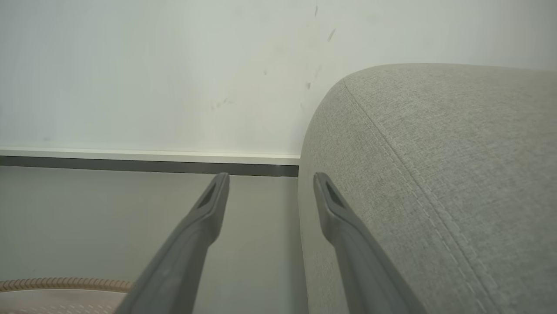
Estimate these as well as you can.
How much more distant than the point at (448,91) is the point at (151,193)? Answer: 34.8 centimetres
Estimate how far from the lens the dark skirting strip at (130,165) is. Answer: 57.3 centimetres
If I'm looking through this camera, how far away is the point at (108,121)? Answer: 49.4 centimetres
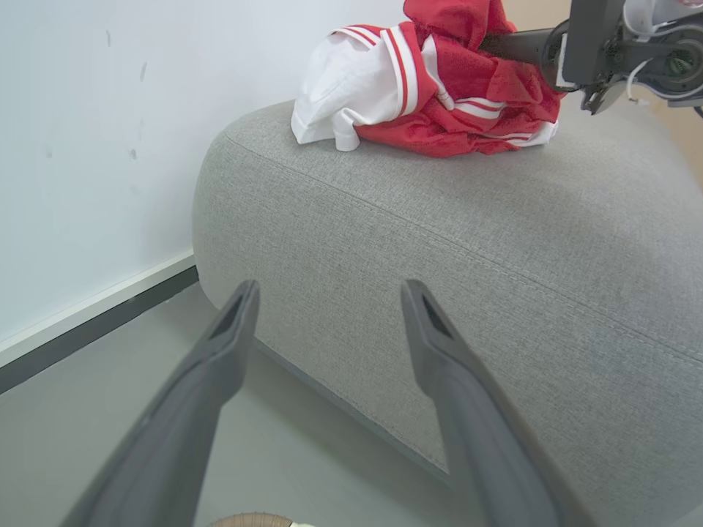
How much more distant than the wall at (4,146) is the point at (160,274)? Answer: 22.0 centimetres
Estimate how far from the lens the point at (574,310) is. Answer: 26.0 centimetres
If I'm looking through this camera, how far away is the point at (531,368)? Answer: 26.8 centimetres
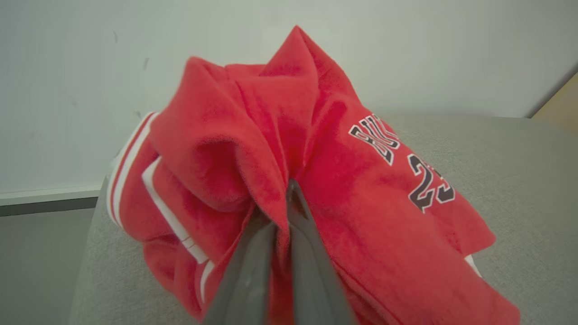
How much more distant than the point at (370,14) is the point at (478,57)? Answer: 9.8 centimetres
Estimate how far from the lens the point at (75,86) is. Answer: 32.8 centimetres
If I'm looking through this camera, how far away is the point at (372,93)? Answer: 46.8 centimetres
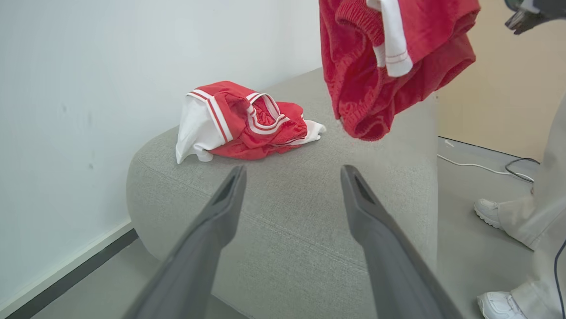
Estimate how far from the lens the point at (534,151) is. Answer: 126.7 centimetres
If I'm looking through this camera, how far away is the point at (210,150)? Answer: 39.5 centimetres
